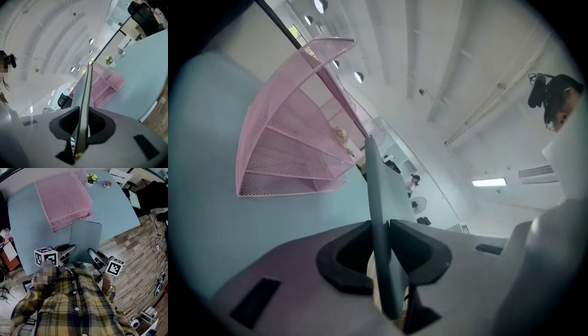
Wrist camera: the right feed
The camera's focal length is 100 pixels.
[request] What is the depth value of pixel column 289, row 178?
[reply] approximately 0.22 m
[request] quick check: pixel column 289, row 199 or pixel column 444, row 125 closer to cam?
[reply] pixel column 289, row 199
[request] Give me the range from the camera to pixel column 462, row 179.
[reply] approximately 3.06 m
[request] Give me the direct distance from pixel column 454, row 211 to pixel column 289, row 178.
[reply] approximately 4.38 m
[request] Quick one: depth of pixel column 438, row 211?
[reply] approximately 3.18 m
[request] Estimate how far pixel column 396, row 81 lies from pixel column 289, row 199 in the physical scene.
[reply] approximately 4.49 m
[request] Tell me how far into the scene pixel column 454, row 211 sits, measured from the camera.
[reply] approximately 2.99 m
